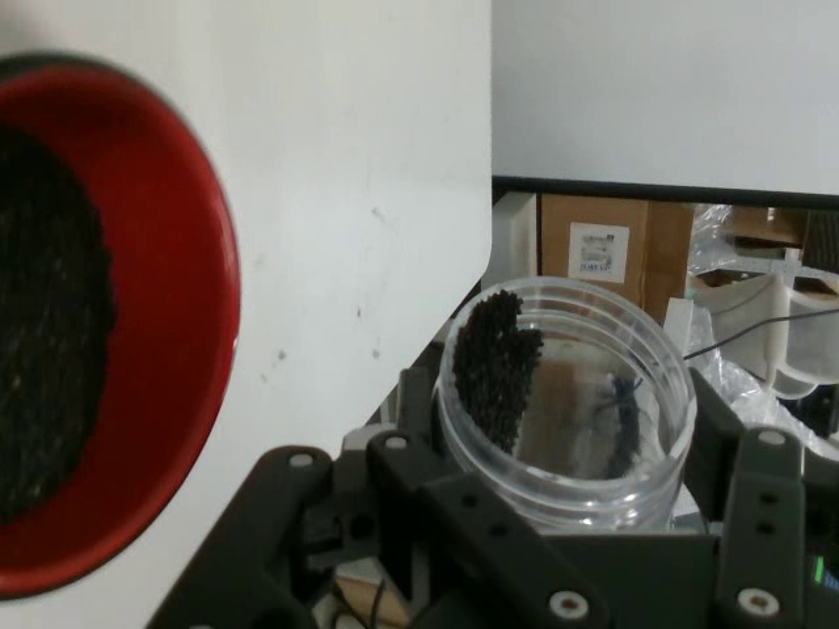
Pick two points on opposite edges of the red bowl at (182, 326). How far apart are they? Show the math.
Real span: about 15.1 cm
Edge pixels: (120, 74), (120, 552)
Span in pixels = 552 - 74 = 478 px
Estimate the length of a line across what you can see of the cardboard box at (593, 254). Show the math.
Real span: about 24.0 cm
Edge pixels: (541, 250), (686, 263)
Span in pixels = sqrt((686 - 541)^2 + (263 - 250)^2) = 146 px
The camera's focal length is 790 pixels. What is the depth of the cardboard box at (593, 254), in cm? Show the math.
Distance = focal length * real span / span in pixels = 790 * 24.0 / 146 = 129.9 cm
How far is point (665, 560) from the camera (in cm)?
11.4
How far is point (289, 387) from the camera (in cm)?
47.0
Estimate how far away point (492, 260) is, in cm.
124.7
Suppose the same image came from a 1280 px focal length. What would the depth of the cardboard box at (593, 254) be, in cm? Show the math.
Distance = focal length * real span / span in pixels = 1280 * 24.0 / 146 = 210.4 cm
